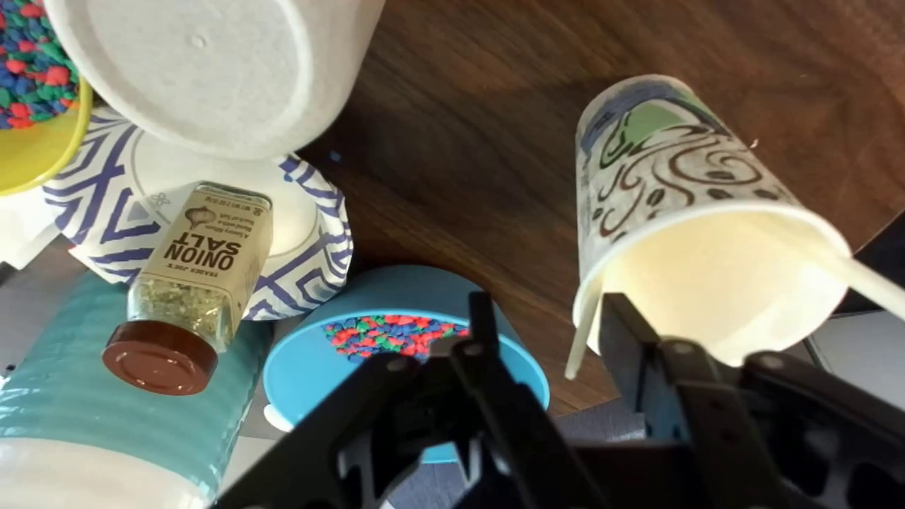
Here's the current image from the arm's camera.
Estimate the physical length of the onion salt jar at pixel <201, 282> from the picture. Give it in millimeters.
118 millimeters
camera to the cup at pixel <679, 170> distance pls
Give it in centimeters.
16.8 centimeters
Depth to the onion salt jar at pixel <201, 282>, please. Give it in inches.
9.8 inches
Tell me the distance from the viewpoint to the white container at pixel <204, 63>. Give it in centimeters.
14.1 centimeters
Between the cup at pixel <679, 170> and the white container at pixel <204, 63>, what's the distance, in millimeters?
145 millimeters
